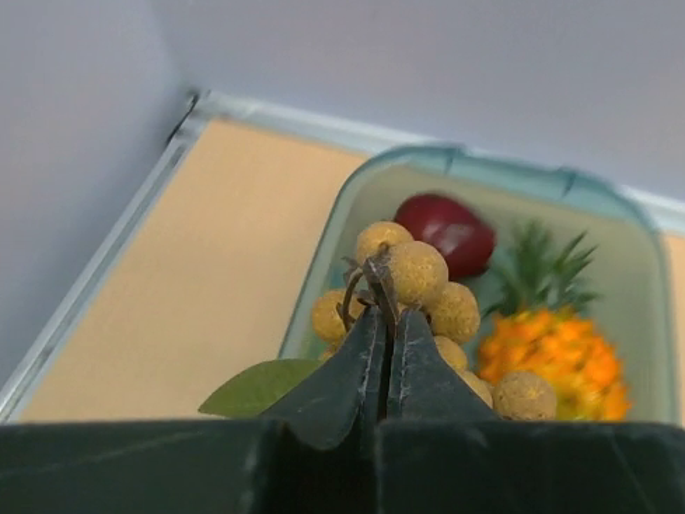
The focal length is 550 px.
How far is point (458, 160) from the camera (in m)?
0.447
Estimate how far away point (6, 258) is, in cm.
42.3
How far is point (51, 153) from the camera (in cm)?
44.2
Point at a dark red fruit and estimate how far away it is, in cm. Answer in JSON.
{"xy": [436, 220], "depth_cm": 42.2}
